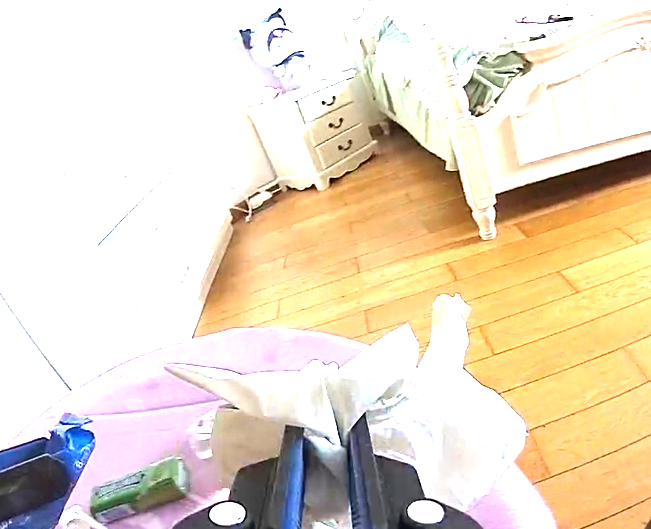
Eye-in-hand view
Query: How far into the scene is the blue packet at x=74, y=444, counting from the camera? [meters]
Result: 0.15
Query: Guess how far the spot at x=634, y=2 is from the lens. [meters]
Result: 2.48
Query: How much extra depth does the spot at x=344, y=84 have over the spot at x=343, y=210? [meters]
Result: 0.43
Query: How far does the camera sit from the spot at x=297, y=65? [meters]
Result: 2.64
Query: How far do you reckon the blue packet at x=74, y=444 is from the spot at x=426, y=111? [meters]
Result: 1.85
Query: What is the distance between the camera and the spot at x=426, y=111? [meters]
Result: 1.78
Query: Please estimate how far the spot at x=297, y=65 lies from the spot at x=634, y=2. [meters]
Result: 2.73
